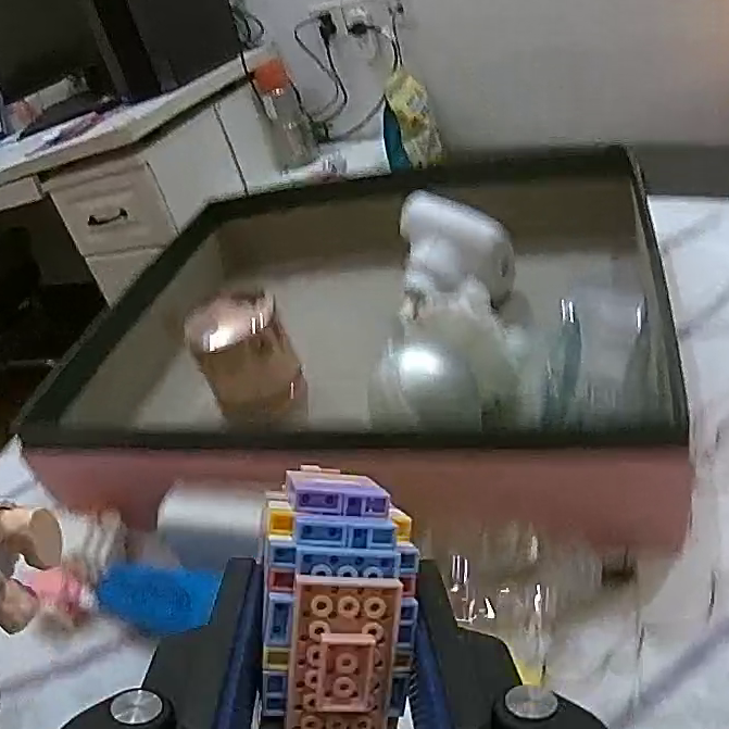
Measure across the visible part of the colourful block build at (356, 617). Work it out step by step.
Physical span ≈ 2.3 cm
Endpoints: (263, 615), (415, 619)
Span in the image = √((415 - 263)² + (619 - 615)²) = 152 px
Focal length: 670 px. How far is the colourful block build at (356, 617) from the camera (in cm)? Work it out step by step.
Depth = focal length × physical span / span in the image = 670 × 2.3 / 152 = 10.1 cm
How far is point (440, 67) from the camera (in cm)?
129.4
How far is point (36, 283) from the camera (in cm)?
188.6
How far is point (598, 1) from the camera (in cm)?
104.7
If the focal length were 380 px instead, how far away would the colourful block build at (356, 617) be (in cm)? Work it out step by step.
Depth = focal length × physical span / span in the image = 380 × 2.3 / 152 = 5.7 cm
